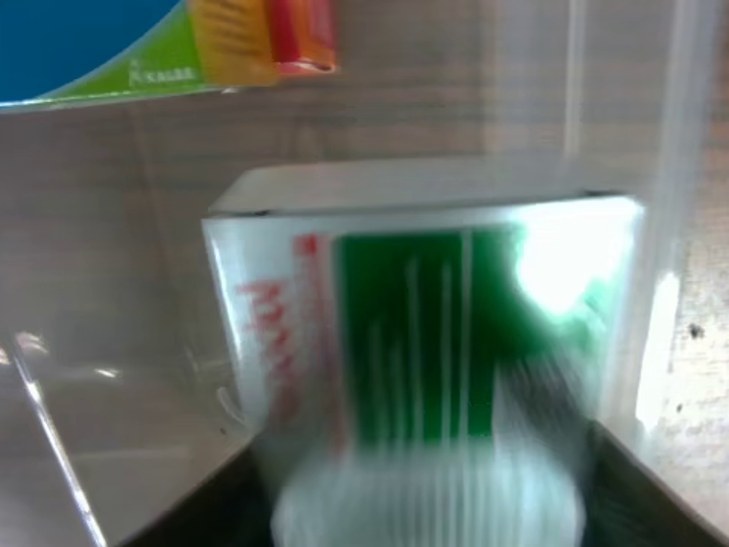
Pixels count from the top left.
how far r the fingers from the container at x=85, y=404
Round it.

My estimate: 16 centimetres.

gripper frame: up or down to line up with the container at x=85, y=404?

You'd move down.

